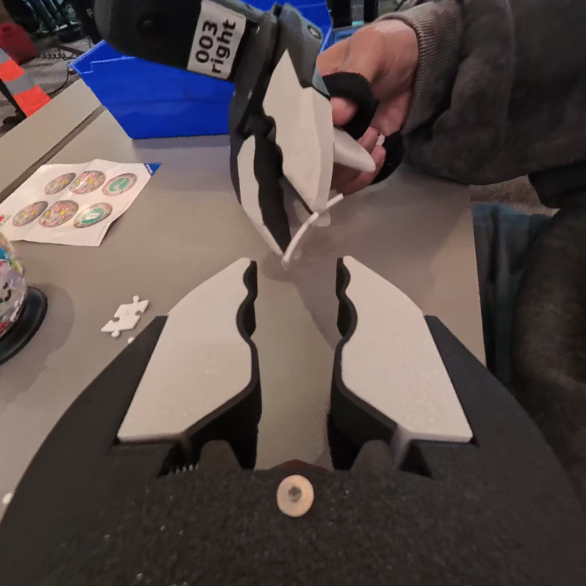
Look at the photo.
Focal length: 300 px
(1) Depth comparison between the point at [46, 301] and the point at [381, 268]: which is farther?
Solution: The point at [46, 301]
(2) Work out how far the point at [318, 565] is from the camera's viewpoint.
Solution: Around 4 centimetres
(3) The point at [3, 438] or the point at [549, 21], farther from camera?
Solution: The point at [3, 438]
